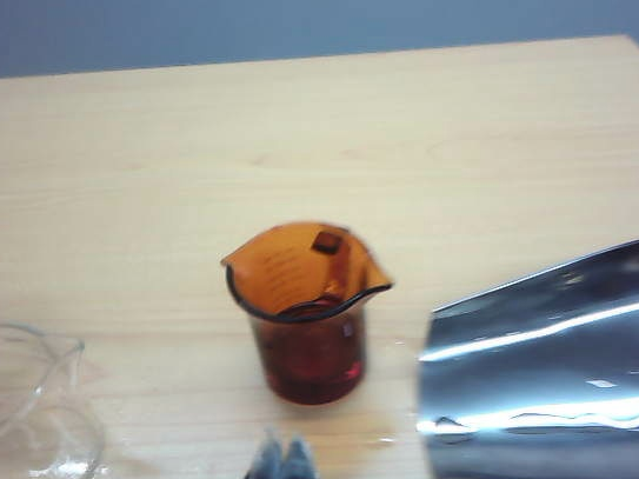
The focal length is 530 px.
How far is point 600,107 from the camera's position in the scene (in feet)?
1.378

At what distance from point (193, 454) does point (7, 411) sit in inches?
3.67

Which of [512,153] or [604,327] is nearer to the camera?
[604,327]

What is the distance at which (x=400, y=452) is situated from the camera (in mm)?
214

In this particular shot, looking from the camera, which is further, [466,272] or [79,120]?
[79,120]

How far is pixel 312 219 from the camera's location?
0.340 meters

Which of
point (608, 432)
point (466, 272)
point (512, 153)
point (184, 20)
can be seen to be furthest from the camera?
point (184, 20)

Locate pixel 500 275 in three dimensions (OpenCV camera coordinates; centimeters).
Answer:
(9.8, 2.0, 28.7)

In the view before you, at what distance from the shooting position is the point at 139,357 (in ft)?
0.867

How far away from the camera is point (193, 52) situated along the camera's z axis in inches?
51.39

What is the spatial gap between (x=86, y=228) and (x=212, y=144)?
0.396ft

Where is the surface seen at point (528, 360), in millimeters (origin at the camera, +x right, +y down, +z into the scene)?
(87, 50, 220)

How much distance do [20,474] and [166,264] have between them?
0.130 m

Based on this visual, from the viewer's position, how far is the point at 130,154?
0.423m

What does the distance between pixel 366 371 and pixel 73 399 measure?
0.134 metres

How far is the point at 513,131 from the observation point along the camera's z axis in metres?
0.403

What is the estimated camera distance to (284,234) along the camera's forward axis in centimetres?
24.2

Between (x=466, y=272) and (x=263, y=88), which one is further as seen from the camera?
(x=263, y=88)

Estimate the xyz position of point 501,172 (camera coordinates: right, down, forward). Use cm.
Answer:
(12.5, -4.6, 36.2)

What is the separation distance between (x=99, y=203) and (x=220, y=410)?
20.2cm

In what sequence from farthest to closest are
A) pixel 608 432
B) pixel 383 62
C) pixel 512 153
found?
pixel 383 62 > pixel 512 153 > pixel 608 432

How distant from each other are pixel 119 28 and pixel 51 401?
3.970 ft

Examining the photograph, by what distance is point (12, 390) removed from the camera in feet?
0.837
